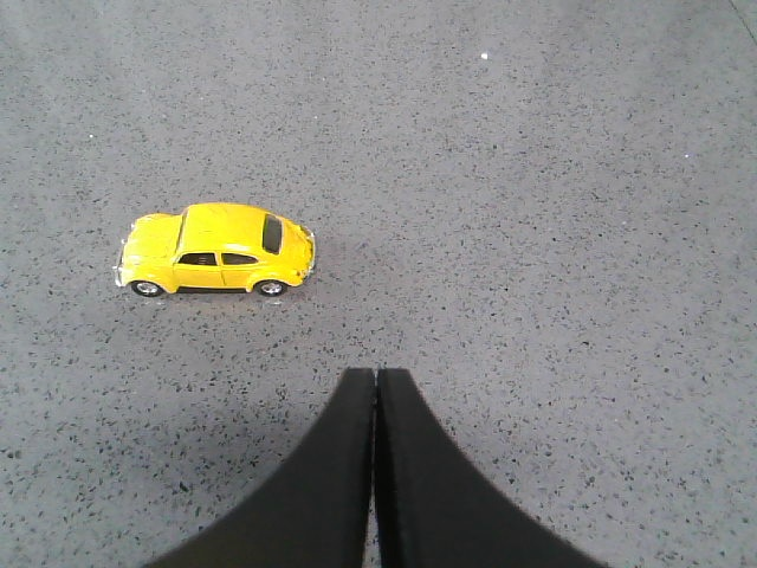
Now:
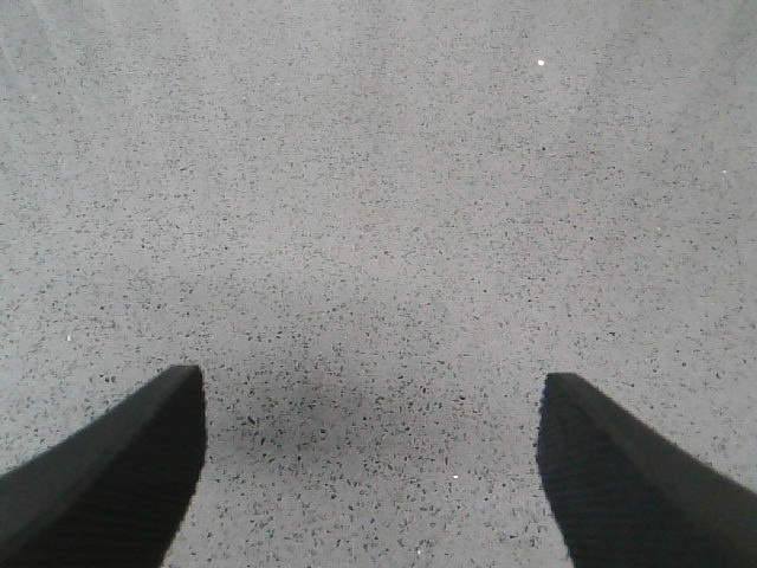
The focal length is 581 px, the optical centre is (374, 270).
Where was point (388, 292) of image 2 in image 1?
[336, 320]
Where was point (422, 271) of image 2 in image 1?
[373, 292]
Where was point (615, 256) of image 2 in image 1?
[581, 256]
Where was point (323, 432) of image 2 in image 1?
hidden
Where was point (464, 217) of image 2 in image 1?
[415, 227]
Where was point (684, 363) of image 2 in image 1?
[666, 369]
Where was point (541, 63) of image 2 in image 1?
[484, 56]
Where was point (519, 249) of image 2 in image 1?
[478, 257]
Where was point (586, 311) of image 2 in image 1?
[555, 321]
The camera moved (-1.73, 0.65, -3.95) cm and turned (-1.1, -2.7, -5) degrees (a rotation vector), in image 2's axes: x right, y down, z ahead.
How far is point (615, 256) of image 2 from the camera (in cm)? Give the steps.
Same point in image 1: (581, 256)
Lens distortion: small
With the camera's turn undone = (581, 256) rotated by (1.1, 2.7, 5) degrees = (613, 264)
Disparity in y = 264 - 256 = 8 px, too small to triangulate
Depth by eye ≈ 39.4 cm
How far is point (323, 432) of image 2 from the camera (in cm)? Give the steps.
Same point in image 1: hidden, so can't triangulate
Depth by eye ≈ 31.8 cm
